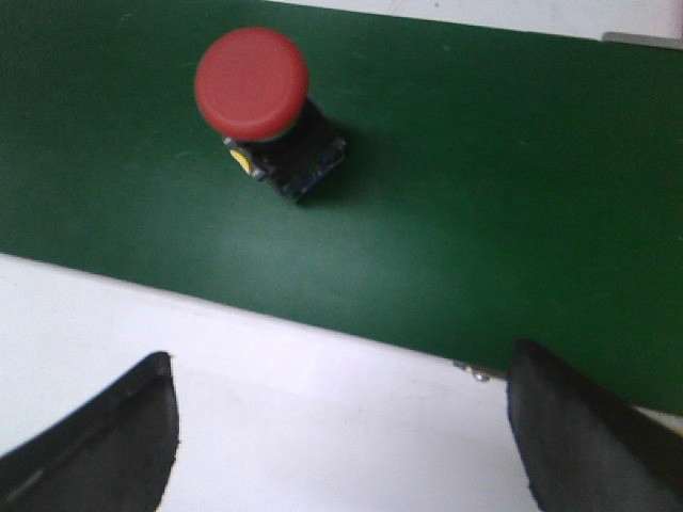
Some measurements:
Find the distance between the spot at (485, 438) and the camera. Use centimeters.

Roughly 27.4 cm.

Taking 5 cm as the threshold, is the spot at (589, 440) beyond it from the camera?

Yes.

What is the distance between the camera and the spot at (24, 194)? Use centimeters.

Roughly 26.0 cm.

Note to self: check how much farther the spot at (93, 394) is from the camera than the spot at (136, 137). Use centimeters.

Roughly 5.3 cm.

The spot at (24, 194) to the spot at (93, 394), how far? Use centimeters.

Roughly 12.3 cm.

